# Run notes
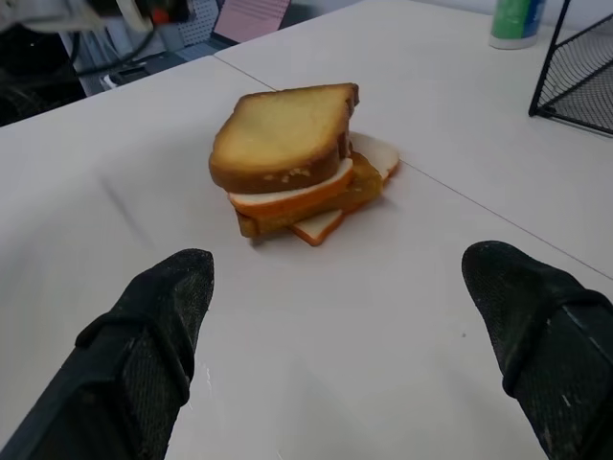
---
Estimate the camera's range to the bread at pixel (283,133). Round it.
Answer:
12 in.
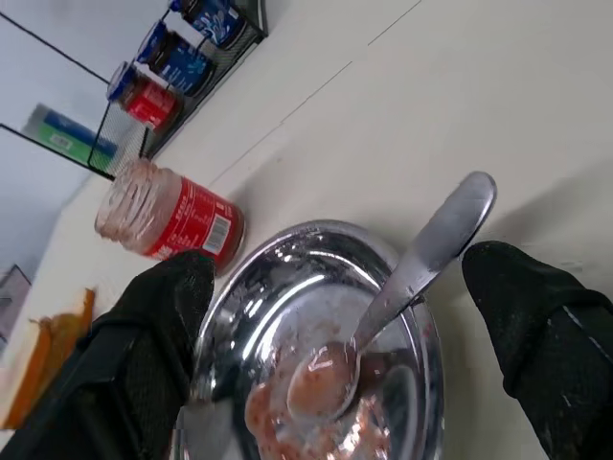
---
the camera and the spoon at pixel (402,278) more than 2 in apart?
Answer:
Yes.
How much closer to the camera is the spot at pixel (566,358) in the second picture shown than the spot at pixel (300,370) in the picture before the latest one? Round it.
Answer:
6 in.
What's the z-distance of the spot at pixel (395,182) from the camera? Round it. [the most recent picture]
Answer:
7 in.
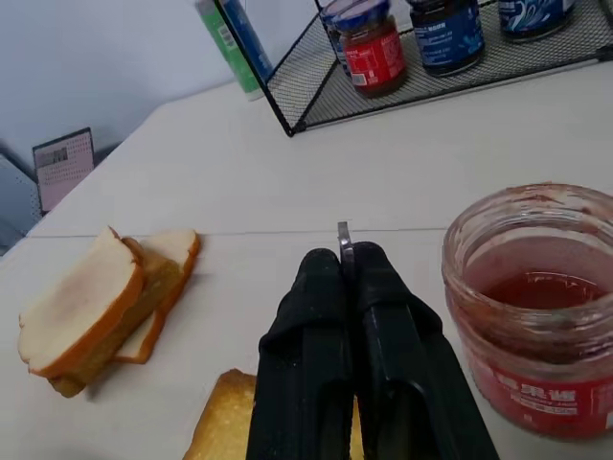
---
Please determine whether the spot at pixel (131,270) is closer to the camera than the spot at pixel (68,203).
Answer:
Yes.
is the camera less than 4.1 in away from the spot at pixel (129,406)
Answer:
No.
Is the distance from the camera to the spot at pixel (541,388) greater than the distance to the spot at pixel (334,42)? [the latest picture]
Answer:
No.
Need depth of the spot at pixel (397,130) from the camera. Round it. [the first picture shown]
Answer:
15 in.
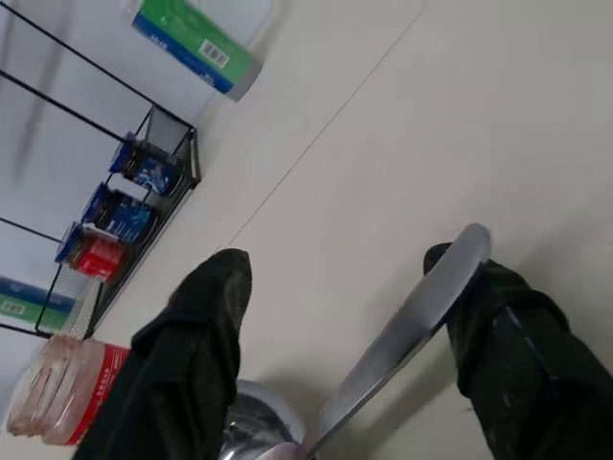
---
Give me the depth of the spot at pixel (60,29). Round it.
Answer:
20 in.
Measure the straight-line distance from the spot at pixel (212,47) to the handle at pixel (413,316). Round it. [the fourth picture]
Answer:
17 in.
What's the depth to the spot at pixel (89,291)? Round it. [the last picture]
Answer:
26 in.
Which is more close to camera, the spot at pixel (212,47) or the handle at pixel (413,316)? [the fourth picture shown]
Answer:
The handle at pixel (413,316).
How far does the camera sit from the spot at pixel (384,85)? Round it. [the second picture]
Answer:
9 in.
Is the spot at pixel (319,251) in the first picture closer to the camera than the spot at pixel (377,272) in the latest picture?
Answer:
No.
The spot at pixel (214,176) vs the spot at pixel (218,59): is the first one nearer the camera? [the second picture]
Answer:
Yes.
